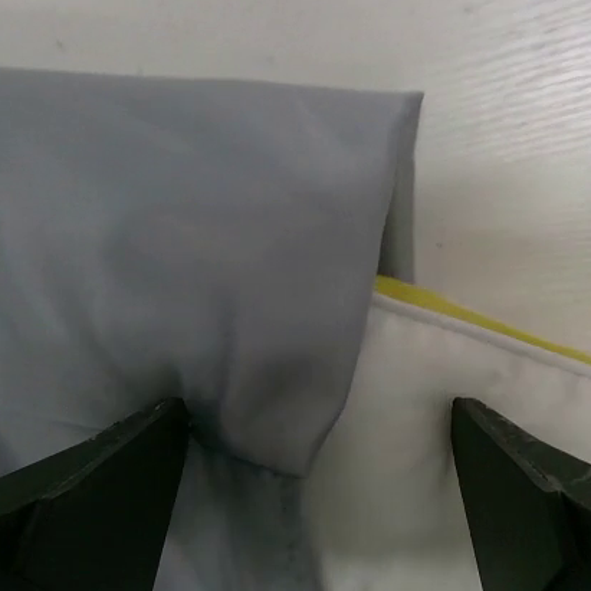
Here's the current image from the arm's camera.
the pillow at (x=411, y=413) range from camera (cm): 15.3
TCP lateral offset to the pillow at (x=411, y=413) (cm; use signs: + is right): 2.6
